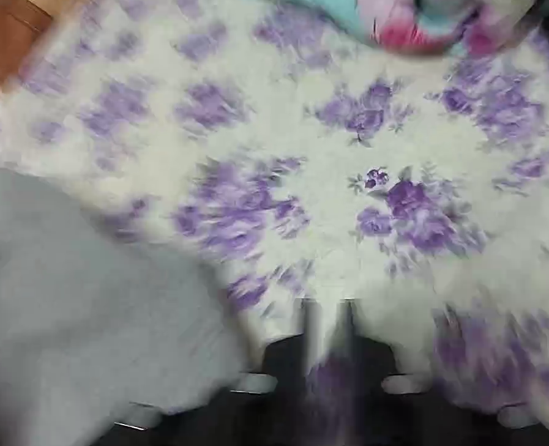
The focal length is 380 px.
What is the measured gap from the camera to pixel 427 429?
0.065 m

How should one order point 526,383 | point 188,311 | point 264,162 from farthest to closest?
point 264,162 > point 188,311 > point 526,383

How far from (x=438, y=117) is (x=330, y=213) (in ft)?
0.281

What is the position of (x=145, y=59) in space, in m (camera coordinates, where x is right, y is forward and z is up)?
(-0.120, 0.303, 0.144)

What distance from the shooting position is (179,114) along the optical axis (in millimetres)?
258

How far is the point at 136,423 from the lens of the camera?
0.071 meters

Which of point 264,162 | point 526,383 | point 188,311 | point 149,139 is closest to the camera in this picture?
point 526,383

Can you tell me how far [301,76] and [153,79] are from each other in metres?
0.128

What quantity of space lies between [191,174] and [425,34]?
6.80 inches

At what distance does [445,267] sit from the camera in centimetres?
16.0

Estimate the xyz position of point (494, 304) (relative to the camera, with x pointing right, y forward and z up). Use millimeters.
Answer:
(101, 152, -39)

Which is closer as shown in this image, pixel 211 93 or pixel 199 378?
pixel 199 378

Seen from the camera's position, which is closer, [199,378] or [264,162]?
[199,378]

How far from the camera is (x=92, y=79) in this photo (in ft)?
1.033

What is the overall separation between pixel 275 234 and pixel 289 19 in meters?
0.192

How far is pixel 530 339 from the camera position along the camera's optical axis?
0.141m

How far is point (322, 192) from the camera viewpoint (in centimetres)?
18.9

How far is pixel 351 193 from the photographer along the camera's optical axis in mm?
185

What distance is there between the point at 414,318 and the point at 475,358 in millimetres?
36

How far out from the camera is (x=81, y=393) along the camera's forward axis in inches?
6.60

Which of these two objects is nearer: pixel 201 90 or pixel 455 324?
pixel 455 324

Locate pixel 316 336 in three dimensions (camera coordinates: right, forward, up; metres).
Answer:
(0.018, 0.163, -0.050)

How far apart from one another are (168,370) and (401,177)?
14.9cm
